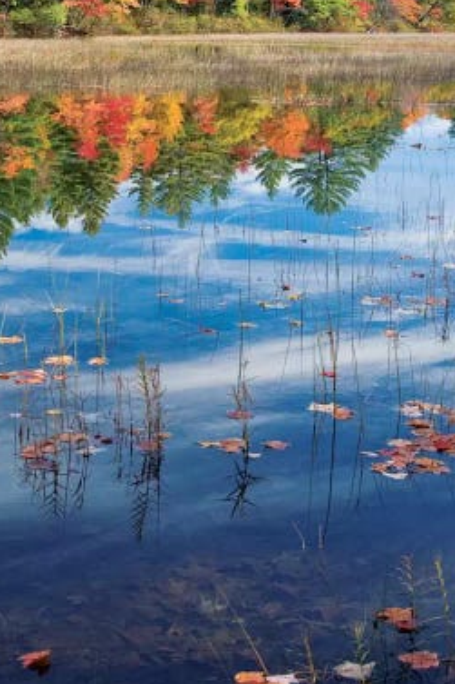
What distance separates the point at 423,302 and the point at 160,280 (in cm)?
295

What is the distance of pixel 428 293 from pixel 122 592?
23.0 feet

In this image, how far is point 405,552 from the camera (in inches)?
239

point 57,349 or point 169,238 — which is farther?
point 169,238

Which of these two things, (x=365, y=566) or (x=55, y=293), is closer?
(x=365, y=566)

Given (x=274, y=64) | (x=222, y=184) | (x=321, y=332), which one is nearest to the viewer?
(x=321, y=332)

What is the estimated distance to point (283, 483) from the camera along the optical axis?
701 cm

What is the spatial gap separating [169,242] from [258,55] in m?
38.6

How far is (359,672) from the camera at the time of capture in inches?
192

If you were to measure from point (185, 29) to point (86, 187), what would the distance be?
60.9m

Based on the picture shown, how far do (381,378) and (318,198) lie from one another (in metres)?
8.99

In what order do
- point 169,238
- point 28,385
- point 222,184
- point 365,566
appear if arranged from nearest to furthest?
point 365,566 → point 28,385 → point 169,238 → point 222,184

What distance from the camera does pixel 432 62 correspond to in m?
51.9

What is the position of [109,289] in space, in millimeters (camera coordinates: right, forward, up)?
(-1300, 11799, 582)

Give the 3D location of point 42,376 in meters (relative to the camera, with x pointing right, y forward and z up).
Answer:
(-1.51, 8.76, -0.28)

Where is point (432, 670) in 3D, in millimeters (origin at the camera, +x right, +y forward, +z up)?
(908, 4974, -1450)

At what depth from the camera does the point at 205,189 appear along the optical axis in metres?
18.2

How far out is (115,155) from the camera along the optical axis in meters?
21.5

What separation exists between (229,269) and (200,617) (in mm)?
7750

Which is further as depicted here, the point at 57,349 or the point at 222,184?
the point at 222,184

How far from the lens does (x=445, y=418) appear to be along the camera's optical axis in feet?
26.7

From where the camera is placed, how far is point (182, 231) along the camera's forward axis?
587 inches

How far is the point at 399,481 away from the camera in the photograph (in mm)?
7057
